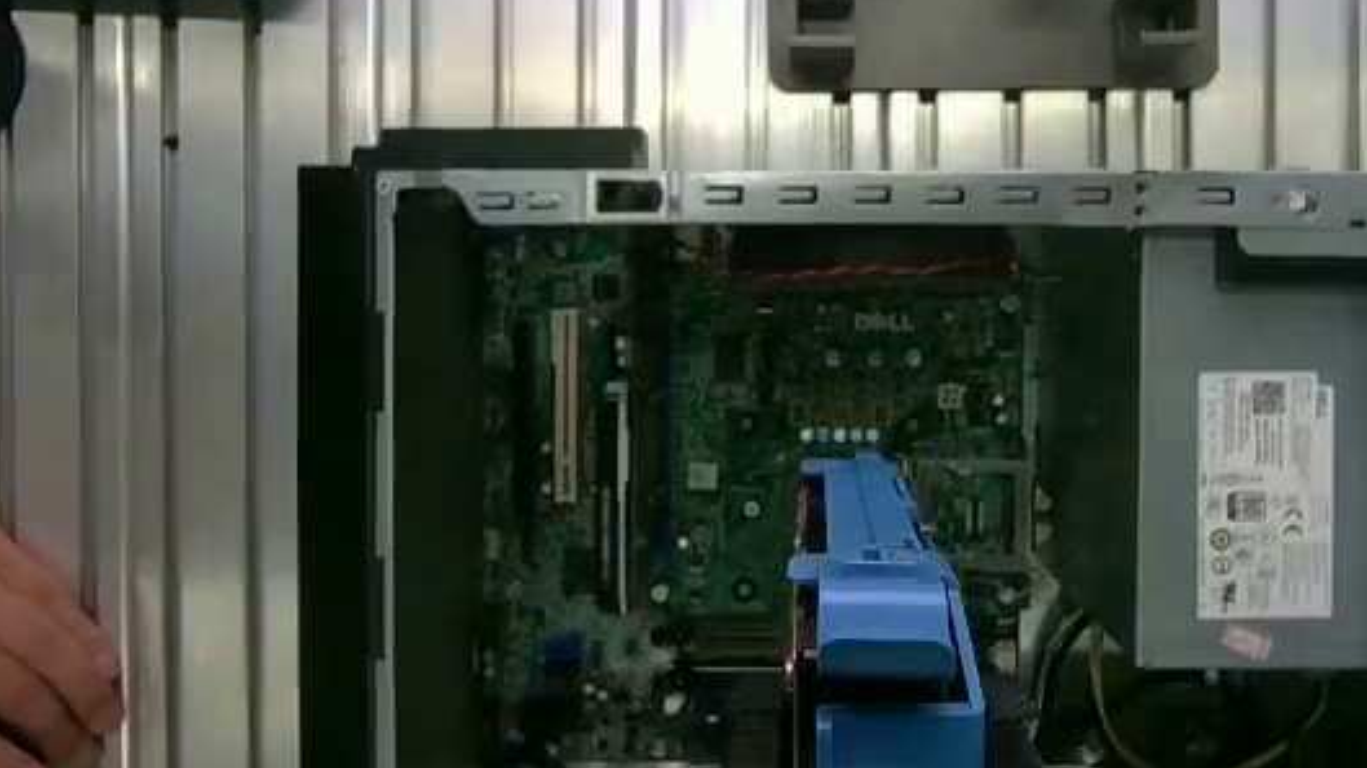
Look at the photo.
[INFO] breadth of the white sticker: 4.3 centimeters.
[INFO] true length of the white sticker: 7.8 centimeters.
